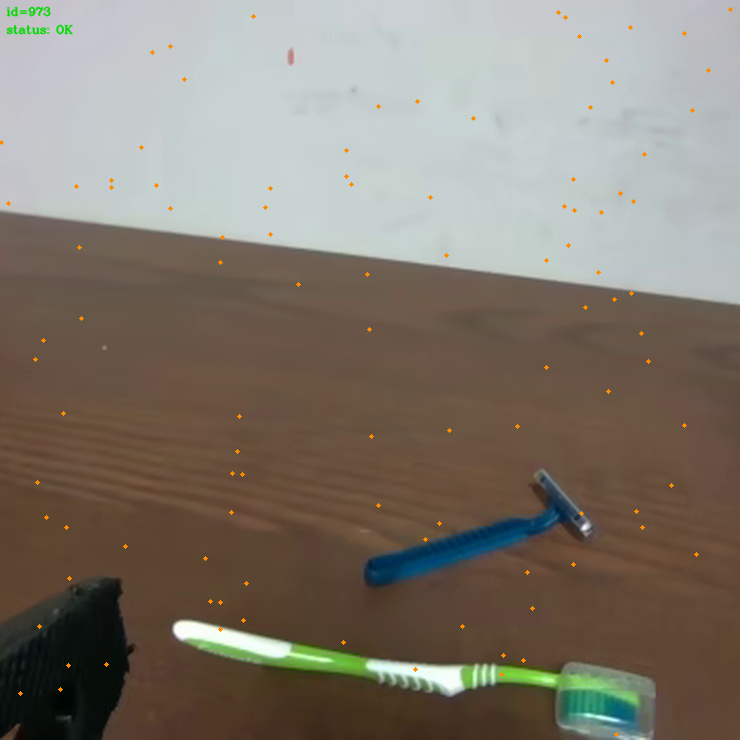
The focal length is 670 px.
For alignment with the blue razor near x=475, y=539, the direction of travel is right.
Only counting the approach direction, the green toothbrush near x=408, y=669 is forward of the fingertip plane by 4.4 in.
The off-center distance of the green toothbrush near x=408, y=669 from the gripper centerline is 0.3 in left.
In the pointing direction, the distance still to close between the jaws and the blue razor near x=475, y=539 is 7.3 in.
